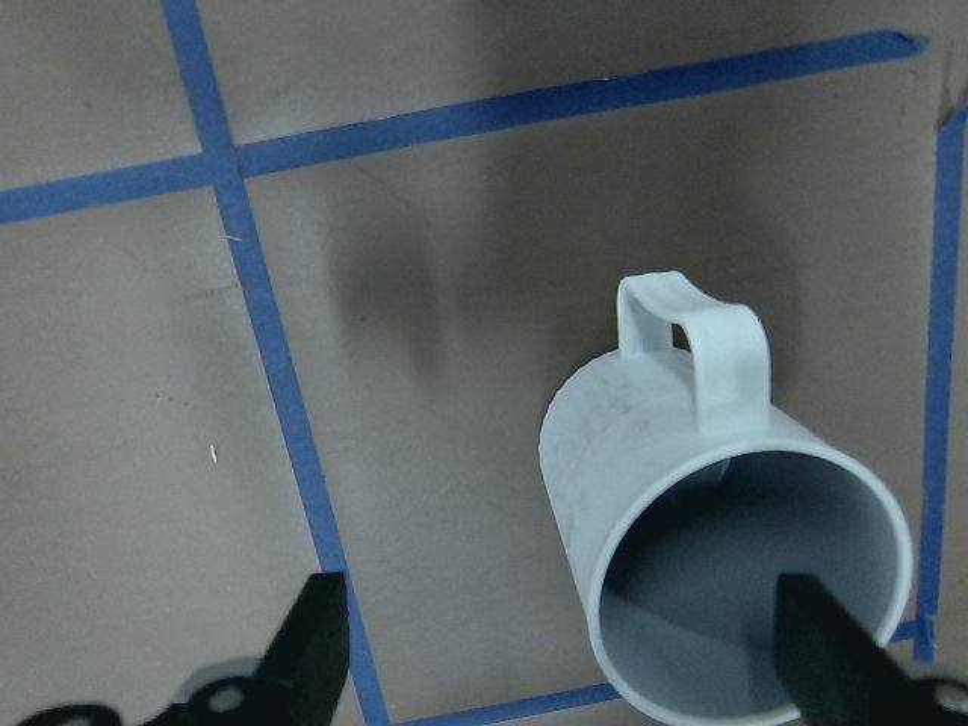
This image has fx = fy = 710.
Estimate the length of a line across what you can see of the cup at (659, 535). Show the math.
Real span ≈ 6.8 cm
Edge pixels: (580, 596), (803, 427)
Span in pixels = √((803 - 580)² + (596 - 427)²) = 280 px
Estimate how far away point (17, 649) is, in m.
0.272
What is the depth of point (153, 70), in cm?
20.8
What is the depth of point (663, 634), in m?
0.218
